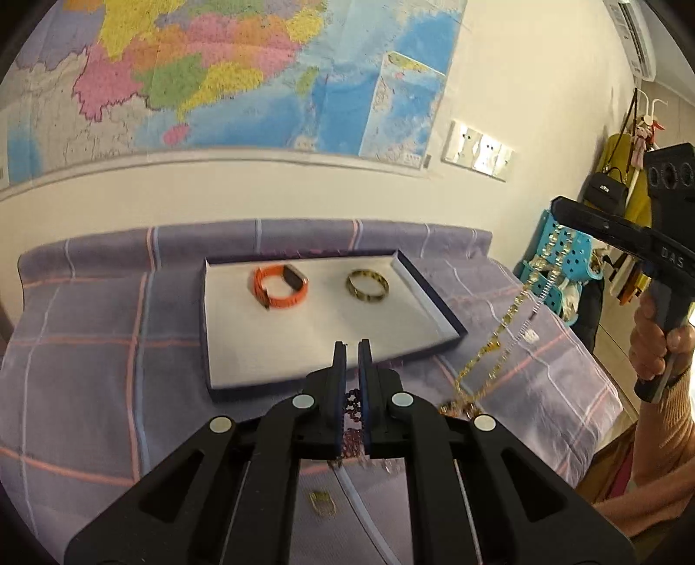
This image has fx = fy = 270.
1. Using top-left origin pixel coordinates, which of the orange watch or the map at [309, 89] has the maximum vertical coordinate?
The orange watch
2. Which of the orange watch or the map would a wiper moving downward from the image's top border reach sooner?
The map
